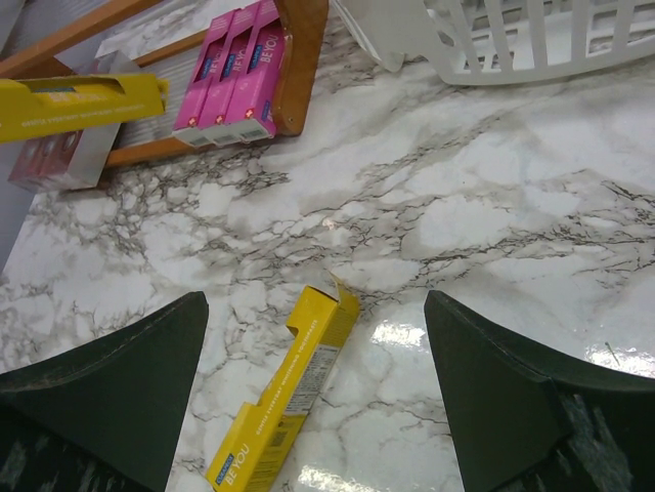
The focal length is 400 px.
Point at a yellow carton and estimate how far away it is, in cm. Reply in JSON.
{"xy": [39, 107], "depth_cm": 28.8}
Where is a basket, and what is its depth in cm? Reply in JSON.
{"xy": [387, 28], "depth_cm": 28.9}
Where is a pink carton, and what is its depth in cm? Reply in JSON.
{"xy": [185, 128], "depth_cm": 40.7}
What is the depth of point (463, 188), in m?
0.299
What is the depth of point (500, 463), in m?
0.085
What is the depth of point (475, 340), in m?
0.097
